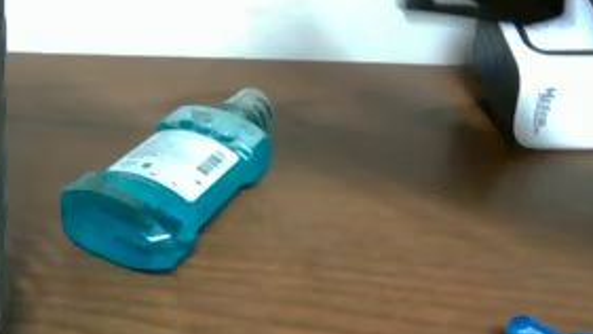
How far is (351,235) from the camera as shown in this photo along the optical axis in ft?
1.337

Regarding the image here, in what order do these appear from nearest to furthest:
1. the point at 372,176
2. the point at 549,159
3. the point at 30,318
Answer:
the point at 30,318
the point at 372,176
the point at 549,159

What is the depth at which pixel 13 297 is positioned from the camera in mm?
330

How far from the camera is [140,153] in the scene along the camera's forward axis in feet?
1.272

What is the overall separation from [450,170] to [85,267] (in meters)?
0.254

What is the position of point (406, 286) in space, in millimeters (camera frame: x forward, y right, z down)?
(377, 56, 63)

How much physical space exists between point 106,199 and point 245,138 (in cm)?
10.9

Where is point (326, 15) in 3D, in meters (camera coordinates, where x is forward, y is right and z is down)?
(0.606, 0.023, -0.130)

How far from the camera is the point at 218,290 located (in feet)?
1.163

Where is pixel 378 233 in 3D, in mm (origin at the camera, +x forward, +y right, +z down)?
(413, 46, 39)

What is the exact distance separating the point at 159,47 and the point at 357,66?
0.577ft

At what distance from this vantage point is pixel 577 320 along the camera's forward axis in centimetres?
36.9

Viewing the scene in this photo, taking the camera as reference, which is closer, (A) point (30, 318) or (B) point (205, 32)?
(A) point (30, 318)

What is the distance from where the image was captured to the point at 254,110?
472 millimetres

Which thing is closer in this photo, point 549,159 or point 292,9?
point 549,159

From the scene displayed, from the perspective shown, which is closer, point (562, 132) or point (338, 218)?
point (338, 218)

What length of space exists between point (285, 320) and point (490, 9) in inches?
6.68

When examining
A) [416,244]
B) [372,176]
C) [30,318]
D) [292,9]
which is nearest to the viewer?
[30,318]

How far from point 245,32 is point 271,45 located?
0.026 meters

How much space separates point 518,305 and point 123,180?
215mm

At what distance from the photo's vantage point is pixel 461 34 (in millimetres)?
624

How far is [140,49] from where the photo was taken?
60.6 centimetres

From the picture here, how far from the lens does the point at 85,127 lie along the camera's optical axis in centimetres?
48.3
